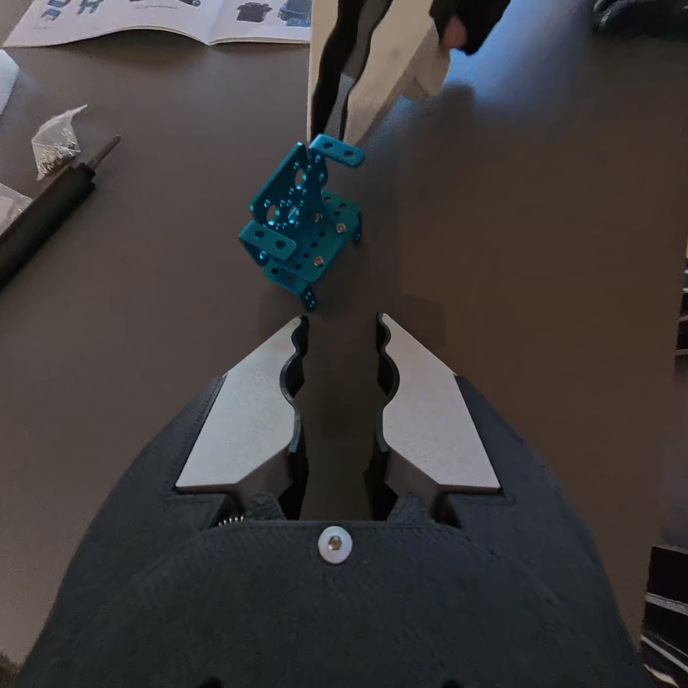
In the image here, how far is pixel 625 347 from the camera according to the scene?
14.2cm

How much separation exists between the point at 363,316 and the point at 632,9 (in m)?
0.282

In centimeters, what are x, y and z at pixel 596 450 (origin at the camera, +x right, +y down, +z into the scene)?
(11.4, 4.8, 13.1)

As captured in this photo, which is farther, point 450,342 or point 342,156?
point 450,342

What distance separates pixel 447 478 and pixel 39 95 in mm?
405

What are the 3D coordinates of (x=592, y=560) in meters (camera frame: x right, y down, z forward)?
(0.044, 0.038, 0.051)

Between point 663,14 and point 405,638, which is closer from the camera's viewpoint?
point 405,638

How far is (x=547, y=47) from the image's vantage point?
0.204 meters

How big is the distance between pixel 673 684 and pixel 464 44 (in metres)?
0.318

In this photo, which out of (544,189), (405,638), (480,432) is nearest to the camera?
(405,638)

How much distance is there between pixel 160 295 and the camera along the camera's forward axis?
6.89 inches

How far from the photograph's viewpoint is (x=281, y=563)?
0.048 metres

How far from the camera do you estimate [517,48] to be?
20.6cm

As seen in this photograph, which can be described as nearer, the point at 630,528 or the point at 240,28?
the point at 630,528

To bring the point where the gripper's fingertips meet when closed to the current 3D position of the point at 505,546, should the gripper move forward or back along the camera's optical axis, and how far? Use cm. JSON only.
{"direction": "back", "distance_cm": 9.9}

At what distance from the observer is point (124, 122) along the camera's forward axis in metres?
0.221

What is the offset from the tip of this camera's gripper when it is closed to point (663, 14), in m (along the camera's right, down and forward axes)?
(0.216, -0.208, 0.042)

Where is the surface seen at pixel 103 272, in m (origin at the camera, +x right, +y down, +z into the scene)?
(-0.153, -0.045, 0.184)

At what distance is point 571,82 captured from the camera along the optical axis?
193 mm

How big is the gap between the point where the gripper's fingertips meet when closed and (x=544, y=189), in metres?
0.145

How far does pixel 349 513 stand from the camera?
132 millimetres

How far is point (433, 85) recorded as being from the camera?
0.162m

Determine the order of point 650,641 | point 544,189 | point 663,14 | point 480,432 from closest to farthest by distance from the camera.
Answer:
point 480,432 < point 650,641 < point 544,189 < point 663,14

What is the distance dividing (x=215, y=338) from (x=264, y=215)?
7.9cm

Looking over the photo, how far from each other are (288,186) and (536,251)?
0.451 ft

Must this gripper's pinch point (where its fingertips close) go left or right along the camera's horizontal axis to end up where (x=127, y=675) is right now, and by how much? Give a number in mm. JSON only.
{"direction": "left", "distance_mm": 28}

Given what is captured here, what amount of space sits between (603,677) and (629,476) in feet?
0.421
